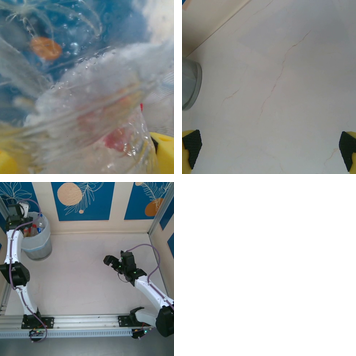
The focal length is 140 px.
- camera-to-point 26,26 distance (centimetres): 23.4
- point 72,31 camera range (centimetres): 24.6
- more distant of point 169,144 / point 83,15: point 83,15
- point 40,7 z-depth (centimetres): 20.6
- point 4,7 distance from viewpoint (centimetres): 20.9
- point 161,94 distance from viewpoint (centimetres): 19.7
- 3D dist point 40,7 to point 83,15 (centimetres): 6.4
